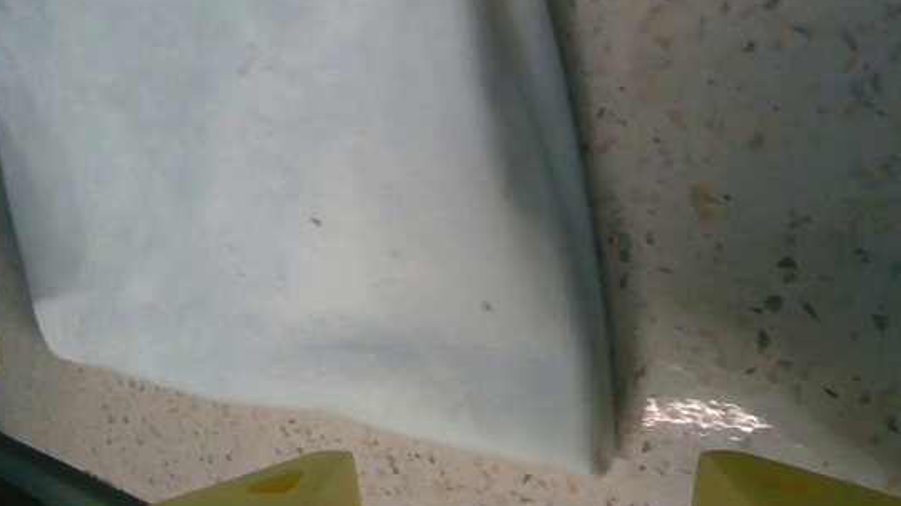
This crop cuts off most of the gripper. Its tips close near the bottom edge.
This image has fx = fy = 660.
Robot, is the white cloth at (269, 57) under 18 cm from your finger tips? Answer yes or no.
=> Yes
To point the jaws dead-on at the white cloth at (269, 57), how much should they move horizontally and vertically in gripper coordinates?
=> 5.9 cm left / 4.4 cm up
